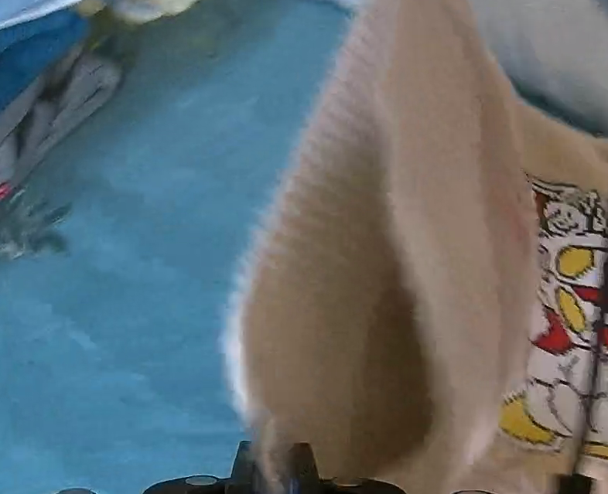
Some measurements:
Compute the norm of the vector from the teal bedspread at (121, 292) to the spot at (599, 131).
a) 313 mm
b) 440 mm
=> b) 440 mm
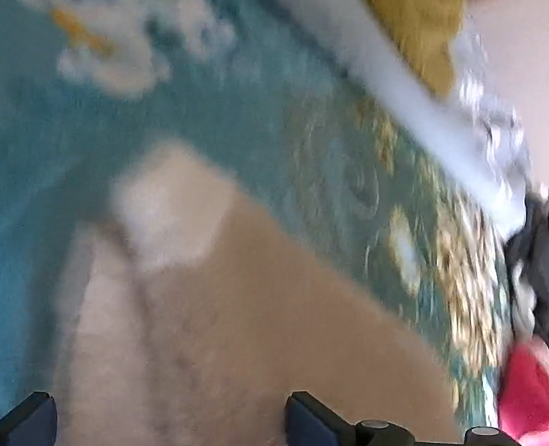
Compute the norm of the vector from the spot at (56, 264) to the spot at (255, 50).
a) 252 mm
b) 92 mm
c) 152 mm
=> a) 252 mm
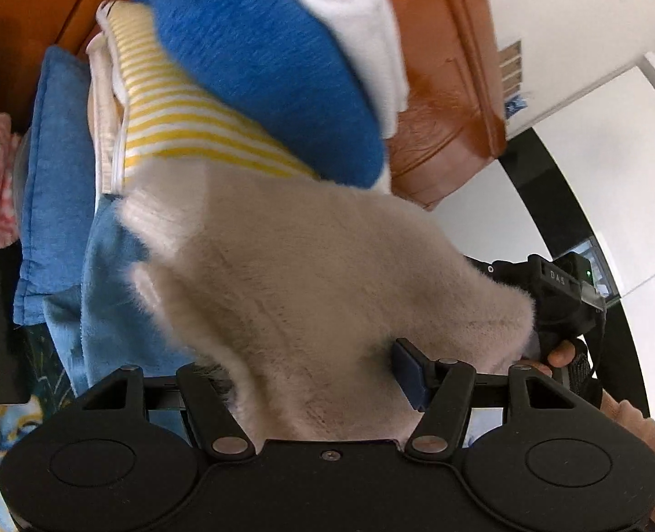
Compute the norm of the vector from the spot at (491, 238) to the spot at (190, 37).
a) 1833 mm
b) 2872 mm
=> a) 1833 mm
